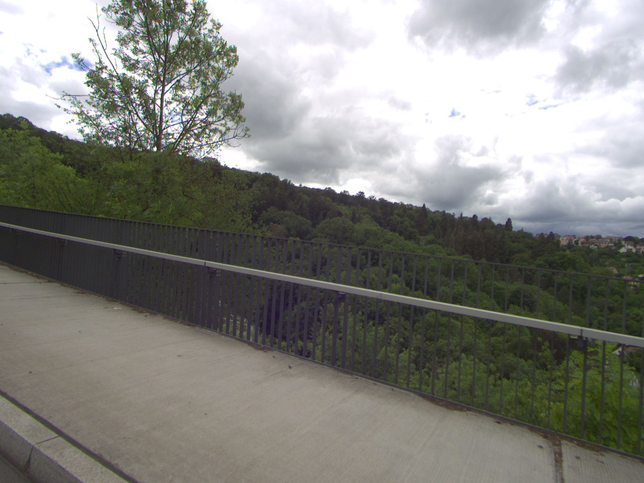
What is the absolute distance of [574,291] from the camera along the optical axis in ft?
10.8

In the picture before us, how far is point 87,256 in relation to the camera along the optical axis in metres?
6.90

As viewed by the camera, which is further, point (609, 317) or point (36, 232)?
point (36, 232)

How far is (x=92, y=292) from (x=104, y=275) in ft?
1.50

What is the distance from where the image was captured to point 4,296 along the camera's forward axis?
5765mm

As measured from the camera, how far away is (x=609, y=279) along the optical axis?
3.19 m

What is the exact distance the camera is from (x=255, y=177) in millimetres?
12293

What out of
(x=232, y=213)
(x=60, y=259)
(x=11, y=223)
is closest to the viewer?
(x=60, y=259)

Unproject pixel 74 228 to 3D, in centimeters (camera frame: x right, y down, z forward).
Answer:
(-461, -23, 723)

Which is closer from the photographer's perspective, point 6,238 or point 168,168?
point 168,168

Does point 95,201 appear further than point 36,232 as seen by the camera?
Yes

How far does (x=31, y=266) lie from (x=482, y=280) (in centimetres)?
872

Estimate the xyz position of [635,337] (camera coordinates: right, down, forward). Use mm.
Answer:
(2312, 685, 3009)

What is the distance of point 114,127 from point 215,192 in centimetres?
323

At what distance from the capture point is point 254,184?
12540 mm

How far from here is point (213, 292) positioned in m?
5.27

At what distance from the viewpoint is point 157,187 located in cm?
857

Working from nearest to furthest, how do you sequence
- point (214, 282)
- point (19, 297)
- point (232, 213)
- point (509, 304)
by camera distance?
1. point (509, 304)
2. point (214, 282)
3. point (19, 297)
4. point (232, 213)

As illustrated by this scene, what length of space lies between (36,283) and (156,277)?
2.99 meters

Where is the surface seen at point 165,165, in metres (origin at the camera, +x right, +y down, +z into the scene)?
(-3.27, -1.52, 8.19)

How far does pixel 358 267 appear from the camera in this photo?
4234mm

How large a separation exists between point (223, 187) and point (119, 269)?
589 centimetres

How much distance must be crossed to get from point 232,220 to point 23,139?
823cm
